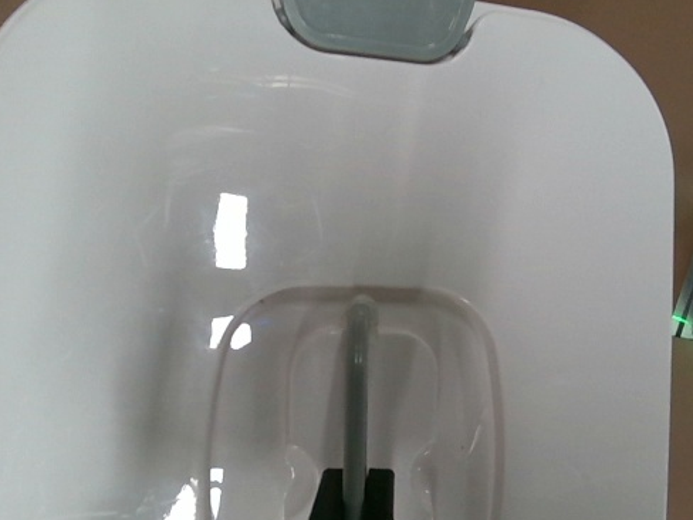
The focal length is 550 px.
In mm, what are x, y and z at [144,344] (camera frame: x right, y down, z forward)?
(-64, 27, 178)

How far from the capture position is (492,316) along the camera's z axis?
0.191 m

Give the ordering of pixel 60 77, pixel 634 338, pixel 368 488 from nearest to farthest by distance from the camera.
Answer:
pixel 368 488 → pixel 60 77 → pixel 634 338

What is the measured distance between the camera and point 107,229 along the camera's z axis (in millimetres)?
175

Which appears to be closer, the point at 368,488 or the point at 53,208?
the point at 368,488

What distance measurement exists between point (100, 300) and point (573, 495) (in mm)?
170

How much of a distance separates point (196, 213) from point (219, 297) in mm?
28

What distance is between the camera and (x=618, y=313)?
185mm

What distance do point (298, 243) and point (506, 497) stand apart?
0.373 feet

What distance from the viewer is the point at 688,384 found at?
24.18 inches

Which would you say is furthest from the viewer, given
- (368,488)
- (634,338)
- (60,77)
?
(634,338)

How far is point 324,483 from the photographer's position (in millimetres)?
146

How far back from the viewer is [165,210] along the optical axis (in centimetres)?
17.9

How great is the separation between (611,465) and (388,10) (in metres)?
0.169

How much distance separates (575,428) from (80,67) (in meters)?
0.194

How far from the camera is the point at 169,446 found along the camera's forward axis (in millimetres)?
178

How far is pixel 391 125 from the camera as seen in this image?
18.2 centimetres

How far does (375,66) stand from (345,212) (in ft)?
0.154

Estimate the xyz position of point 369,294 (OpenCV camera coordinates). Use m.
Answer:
(0.008, 0.012, 0.188)

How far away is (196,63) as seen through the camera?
0.563 ft

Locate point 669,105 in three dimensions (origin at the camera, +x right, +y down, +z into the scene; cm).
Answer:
(32.8, -15.7, 54.1)

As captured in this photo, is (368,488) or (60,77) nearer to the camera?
(368,488)
